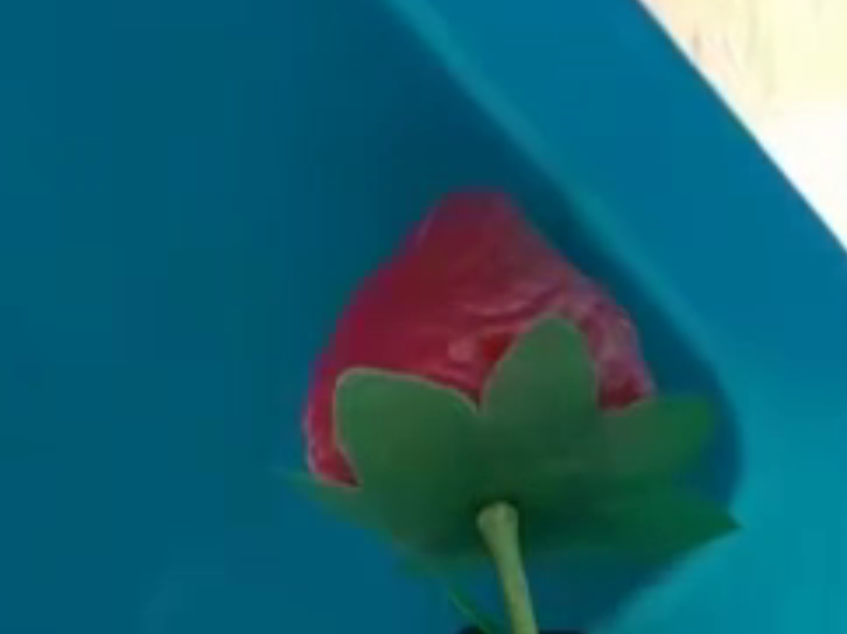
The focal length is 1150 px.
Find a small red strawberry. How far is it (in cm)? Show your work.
Location: (467, 313)
Edges: (355, 294), (610, 549)
Apparent size = sqrt((610 - 355)^2 + (549 - 294)^2) = 361 px
Actual size ≈ 3.6 cm
Depth = focal length * actual size / apparent size = 1150 * 3.6 / 361 = 11.5 cm
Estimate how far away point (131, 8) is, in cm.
12.2
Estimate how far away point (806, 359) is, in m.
0.132
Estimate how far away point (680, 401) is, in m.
0.112
